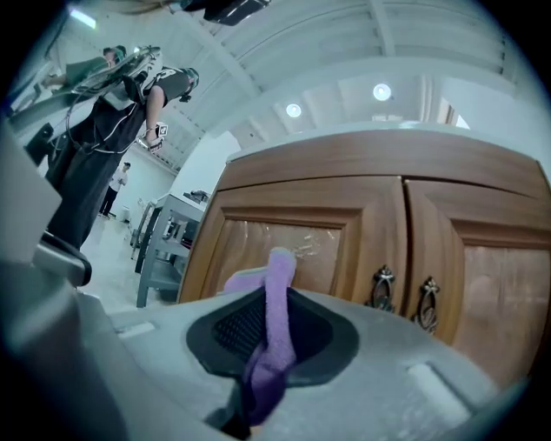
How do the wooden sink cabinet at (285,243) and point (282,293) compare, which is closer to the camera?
point (282,293)

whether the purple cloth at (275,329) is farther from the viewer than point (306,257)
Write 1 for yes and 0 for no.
0

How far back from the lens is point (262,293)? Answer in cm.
9.0 cm

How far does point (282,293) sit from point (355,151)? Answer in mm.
157 mm

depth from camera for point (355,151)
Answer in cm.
12.2 cm

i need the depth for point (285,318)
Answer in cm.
8.2 cm

